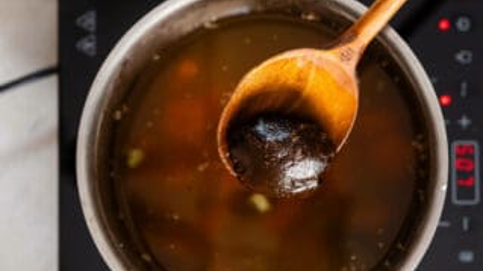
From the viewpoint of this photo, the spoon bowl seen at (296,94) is 0.799m away.
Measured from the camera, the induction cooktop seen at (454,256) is 0.907m away.
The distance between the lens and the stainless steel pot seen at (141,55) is 0.836m.
